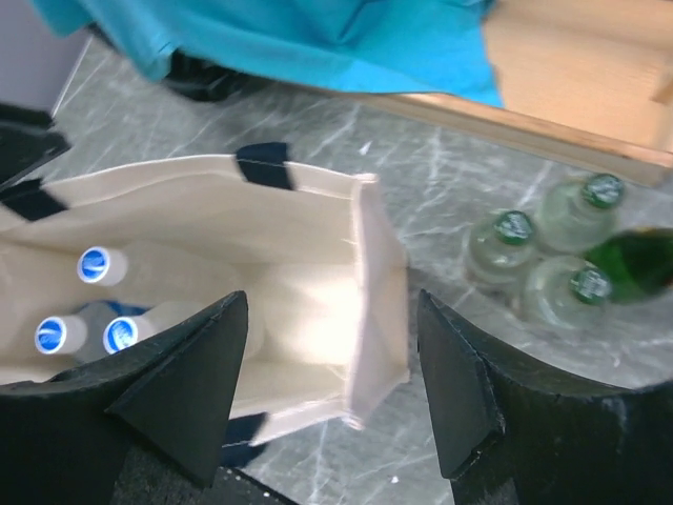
To find the black strap at [260, 162] in the image after spotting the frosted Pocari Sweat bottle at [68, 334], should I look right or left?
Answer: right
Ranking the objects by how close they appear to the image's bottom edge, closest first, does the black strap at [260, 162] rank above the frosted Pocari Sweat bottle at [68, 334]?
Answer: no
If this photo were mirrored by mistake, on which side of the frosted Pocari Sweat bottle at [68, 334] would the black strap at [260, 162] appear, right or left?
Answer: left
